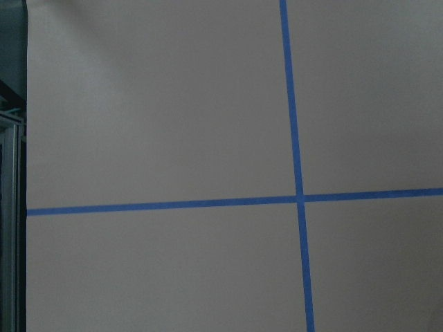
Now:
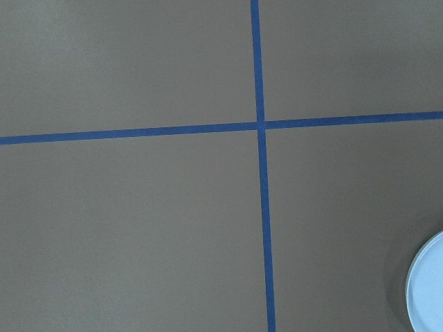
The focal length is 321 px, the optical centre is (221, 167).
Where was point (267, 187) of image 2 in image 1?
[306, 257]
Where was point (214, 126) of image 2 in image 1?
[256, 199]
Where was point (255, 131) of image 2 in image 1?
[295, 204]
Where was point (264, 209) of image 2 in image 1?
[304, 279]
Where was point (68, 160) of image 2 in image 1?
[122, 229]
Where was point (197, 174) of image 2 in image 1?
[240, 244]
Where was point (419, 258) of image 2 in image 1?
out of view
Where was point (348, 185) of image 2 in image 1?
[385, 256]
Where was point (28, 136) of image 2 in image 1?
[87, 206]
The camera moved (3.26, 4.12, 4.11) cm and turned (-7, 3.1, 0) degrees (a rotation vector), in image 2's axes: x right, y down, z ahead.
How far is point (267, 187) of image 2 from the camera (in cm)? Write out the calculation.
Match in image 1: (306, 257)
Lens distortion: small
Without the rotation = (306, 257) rotated by (7, -3.1, 0) degrees = (286, 215)
Parallax in y = 215 - 187 = 28 px
Pixels from centre = 215 - 167 = 48 px
Depth = (focal length · move down - pixels from centre · move ahead) / parallax = (321 · 4.12 - 48 · 4.11) / 28 = (1322.52 - 197.28) / 28 = 1125.24 / 28 = 40.2 cm
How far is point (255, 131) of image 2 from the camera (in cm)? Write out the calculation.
Match in image 1: (295, 204)
Lens distortion: small
Without the rotation = (295, 204) rotated by (7, -3.1, 0) degrees = (276, 164)
Parallax in y = 164 - 131 = 33 px
Pixels from centre = 164 - 167 = -3 px
Depth = (focal length · move down - pixels from centre · move ahead) / parallax = (321 · 4.12 - (-3) · 4.11) / 33 = (1322.52 - (-12.33)) / 33 = 1334.85 / 33 = 40.4 cm
